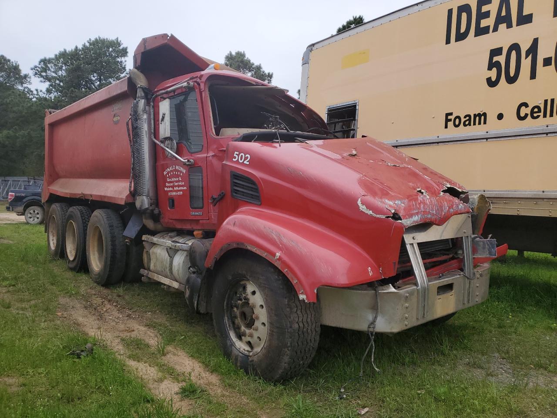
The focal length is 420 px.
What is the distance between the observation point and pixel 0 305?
4895 mm

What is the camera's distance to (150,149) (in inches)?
203

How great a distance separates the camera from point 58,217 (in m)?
7.66

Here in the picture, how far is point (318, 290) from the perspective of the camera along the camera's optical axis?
3.14 meters

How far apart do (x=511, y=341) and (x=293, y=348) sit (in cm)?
252

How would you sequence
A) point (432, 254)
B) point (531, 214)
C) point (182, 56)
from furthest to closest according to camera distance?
point (182, 56) → point (531, 214) → point (432, 254)

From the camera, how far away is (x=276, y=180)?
3.44 metres

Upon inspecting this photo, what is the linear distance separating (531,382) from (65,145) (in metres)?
7.94

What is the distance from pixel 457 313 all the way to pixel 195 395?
3.25 metres

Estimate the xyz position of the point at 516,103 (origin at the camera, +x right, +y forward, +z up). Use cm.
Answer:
(248, 436, 110)

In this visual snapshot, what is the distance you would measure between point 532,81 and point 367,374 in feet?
11.0

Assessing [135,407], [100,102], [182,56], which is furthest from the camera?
[100,102]

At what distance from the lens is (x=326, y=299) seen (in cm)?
309

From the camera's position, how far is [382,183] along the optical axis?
3.19 meters

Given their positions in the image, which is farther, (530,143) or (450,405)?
(530,143)

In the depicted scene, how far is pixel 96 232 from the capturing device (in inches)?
250

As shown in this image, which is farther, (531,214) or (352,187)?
(531,214)

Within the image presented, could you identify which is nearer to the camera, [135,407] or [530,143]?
[135,407]

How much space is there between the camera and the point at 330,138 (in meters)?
5.01

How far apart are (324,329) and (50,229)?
6328 mm

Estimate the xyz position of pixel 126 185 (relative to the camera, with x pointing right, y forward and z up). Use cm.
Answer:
(-205, 567, 32)

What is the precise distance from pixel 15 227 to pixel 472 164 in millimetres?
13995

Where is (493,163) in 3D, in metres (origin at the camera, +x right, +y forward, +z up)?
(2.31, 4.49, 0.49)
